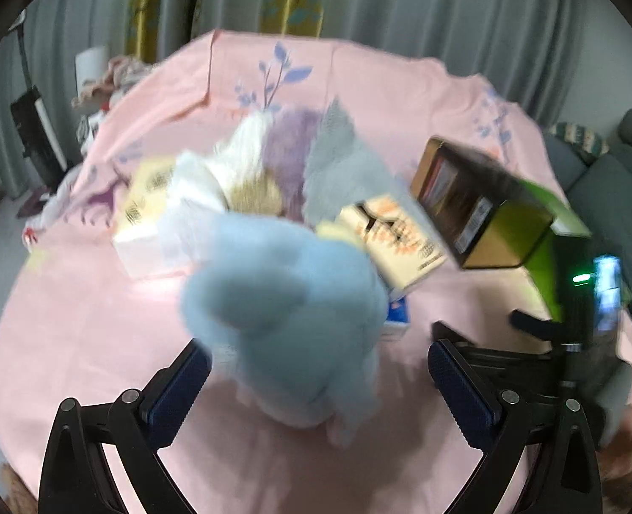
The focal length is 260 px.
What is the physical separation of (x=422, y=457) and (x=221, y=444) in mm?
120

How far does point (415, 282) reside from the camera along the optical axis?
0.167 meters

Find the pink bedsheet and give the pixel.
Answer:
(90, 336)

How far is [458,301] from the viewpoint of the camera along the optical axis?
0.692 feet

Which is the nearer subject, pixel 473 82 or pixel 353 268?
pixel 353 268

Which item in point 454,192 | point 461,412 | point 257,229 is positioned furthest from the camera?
point 454,192

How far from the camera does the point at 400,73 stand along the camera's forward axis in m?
0.488

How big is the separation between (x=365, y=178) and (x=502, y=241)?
0.157 m

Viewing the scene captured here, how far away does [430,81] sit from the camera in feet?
1.625

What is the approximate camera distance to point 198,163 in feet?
0.670

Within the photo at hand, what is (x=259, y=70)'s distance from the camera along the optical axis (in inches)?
18.05

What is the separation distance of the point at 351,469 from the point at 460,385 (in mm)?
86

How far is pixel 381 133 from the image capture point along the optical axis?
50.4 centimetres

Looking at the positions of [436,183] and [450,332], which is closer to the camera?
[450,332]

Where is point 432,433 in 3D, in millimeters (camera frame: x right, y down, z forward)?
(74, 113, 127)

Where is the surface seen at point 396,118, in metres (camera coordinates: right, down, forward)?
(0.178, -0.314, 0.511)

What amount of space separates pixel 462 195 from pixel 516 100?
50.02 inches

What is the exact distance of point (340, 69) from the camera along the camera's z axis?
0.472m

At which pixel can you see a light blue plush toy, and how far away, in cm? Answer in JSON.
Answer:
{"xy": [289, 306], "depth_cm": 10.3}
